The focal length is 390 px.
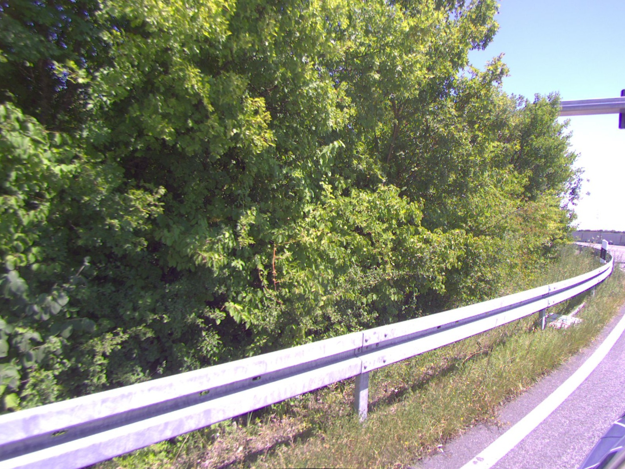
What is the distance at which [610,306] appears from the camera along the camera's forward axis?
287 inches

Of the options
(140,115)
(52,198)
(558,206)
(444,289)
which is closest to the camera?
(52,198)

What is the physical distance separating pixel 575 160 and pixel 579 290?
9651mm

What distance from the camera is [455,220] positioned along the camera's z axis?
6.05 meters

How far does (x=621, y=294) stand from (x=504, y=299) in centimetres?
296

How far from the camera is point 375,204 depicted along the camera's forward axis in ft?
14.1

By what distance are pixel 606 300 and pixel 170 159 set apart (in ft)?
25.8

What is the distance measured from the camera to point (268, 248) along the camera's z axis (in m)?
3.39

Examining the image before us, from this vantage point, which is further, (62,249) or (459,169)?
(459,169)

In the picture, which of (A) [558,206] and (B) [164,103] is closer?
(B) [164,103]

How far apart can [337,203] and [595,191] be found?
15728 mm

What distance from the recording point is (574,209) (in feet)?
50.8

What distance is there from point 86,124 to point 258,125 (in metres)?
1.18

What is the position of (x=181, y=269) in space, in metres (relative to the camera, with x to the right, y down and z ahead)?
(-1.65, 0.42, 4.89)

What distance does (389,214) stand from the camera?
443 centimetres

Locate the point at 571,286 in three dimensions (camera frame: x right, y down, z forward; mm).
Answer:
(4278, 822, 6389)

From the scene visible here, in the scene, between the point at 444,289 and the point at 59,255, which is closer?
the point at 59,255

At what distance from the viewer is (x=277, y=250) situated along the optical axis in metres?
3.45

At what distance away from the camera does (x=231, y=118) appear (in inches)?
102

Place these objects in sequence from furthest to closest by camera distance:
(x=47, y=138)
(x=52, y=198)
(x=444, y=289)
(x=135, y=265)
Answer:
(x=444, y=289) → (x=135, y=265) → (x=52, y=198) → (x=47, y=138)

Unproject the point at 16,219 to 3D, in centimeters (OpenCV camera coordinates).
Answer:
(-203, -10, 267)

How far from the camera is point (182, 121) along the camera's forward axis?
8.34 ft

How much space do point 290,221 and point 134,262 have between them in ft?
4.41
